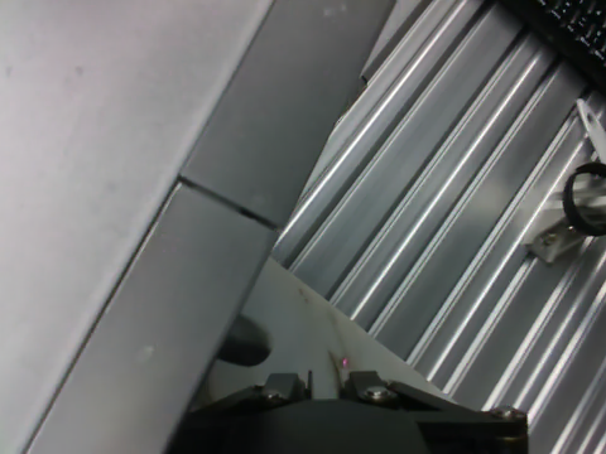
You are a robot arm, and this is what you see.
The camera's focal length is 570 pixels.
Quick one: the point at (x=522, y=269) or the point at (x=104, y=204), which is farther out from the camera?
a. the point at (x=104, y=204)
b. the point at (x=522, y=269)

b. the point at (x=522, y=269)

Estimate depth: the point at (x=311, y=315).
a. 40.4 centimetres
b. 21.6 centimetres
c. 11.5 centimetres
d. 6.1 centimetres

a. 40.4 centimetres

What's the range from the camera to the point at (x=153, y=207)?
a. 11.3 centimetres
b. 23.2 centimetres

a. 11.3 centimetres

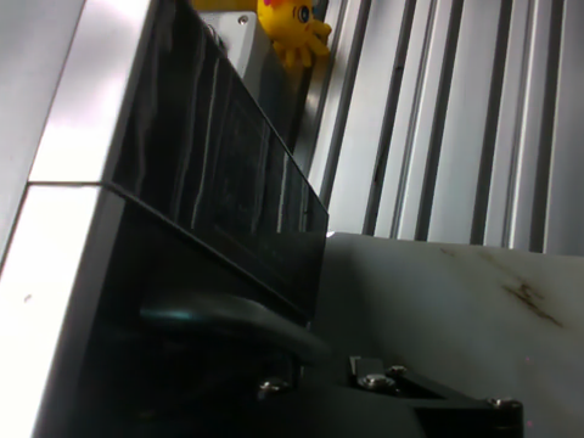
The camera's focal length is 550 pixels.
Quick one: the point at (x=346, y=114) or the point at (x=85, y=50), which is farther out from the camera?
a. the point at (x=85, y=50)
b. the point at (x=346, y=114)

b. the point at (x=346, y=114)

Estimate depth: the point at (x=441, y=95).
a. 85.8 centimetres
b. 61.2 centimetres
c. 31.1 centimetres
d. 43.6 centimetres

d. 43.6 centimetres

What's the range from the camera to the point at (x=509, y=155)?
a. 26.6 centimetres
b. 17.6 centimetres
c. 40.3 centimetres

c. 40.3 centimetres

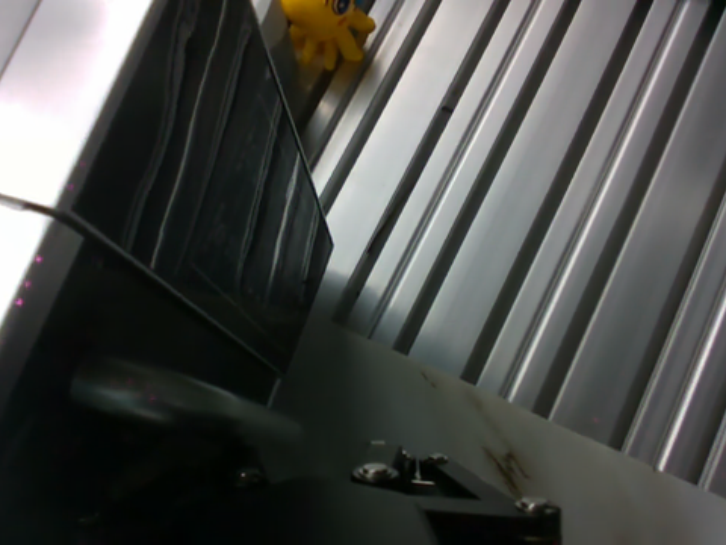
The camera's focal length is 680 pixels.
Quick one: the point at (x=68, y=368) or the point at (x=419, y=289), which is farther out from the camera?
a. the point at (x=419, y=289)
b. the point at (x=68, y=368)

a. the point at (x=419, y=289)

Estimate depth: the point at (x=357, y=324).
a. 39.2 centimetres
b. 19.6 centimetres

a. 39.2 centimetres

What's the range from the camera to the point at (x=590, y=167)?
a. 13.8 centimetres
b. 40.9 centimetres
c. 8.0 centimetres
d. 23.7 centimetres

b. 40.9 centimetres

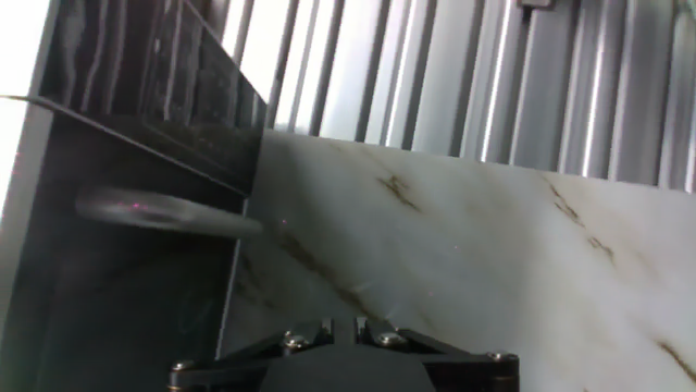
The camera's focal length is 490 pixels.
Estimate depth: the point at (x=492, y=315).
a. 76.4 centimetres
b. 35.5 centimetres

b. 35.5 centimetres

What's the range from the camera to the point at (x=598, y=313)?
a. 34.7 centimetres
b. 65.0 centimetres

a. 34.7 centimetres

